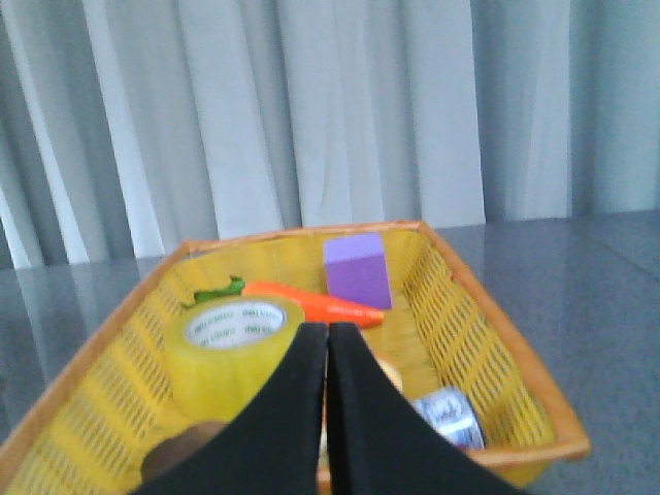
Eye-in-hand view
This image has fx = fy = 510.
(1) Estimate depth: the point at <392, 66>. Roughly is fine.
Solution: The camera is 28 in from the point at <392, 66>.
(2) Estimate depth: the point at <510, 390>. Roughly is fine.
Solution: The camera is 11 in from the point at <510, 390>.
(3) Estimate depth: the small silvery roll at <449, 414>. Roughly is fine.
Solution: The camera is 11 in from the small silvery roll at <449, 414>.
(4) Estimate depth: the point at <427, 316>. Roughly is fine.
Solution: The camera is 18 in from the point at <427, 316>.
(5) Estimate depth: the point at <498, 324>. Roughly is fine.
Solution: The camera is 13 in from the point at <498, 324>.
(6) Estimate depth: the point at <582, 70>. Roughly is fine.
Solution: The camera is 28 in from the point at <582, 70>.
